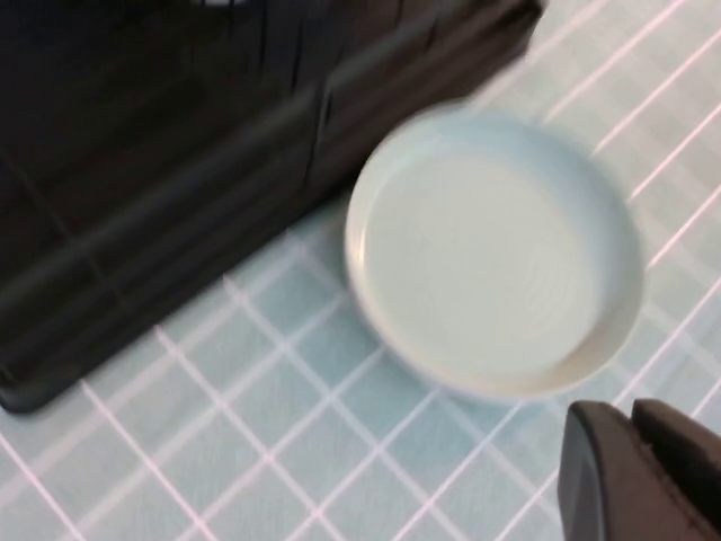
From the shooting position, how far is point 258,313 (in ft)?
1.34

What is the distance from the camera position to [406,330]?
40.3 cm

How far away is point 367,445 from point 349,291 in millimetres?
93

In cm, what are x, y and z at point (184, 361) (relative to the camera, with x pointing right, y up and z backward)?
(-10.2, -4.8, -39.3)

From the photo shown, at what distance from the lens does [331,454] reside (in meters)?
0.38

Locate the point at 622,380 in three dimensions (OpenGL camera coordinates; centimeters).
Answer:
(15.8, -6.3, -42.2)

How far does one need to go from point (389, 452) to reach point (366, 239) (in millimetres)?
127

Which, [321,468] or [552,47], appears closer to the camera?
[321,468]

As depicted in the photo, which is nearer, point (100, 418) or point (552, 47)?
point (100, 418)

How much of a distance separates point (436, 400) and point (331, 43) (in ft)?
0.80

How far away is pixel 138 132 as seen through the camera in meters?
0.43

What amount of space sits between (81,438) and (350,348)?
0.507 ft

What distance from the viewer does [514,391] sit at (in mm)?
389

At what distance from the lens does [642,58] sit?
53.3cm

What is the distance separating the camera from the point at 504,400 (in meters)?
0.39

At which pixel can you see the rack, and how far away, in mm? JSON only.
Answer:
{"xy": [148, 169], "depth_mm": 423}

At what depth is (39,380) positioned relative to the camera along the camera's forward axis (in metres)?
0.35

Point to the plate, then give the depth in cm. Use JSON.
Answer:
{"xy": [496, 254], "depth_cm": 43.7}
